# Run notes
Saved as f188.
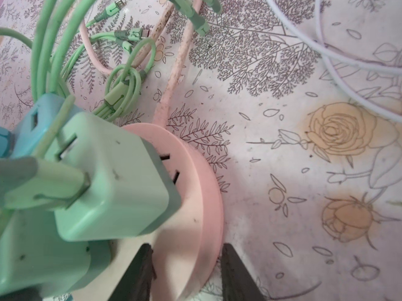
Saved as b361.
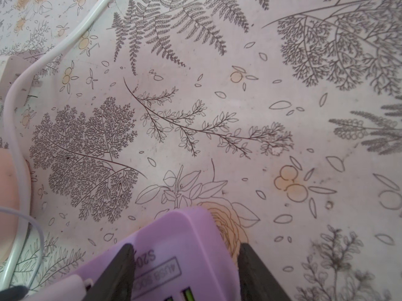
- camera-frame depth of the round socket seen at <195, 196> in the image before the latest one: 0.09 m
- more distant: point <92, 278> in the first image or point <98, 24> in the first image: point <98, 24> in the first image
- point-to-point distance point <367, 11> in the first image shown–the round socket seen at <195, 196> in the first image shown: 0.13 m
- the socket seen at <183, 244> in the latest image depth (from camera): 0.09 m
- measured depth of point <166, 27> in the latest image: 0.16 m
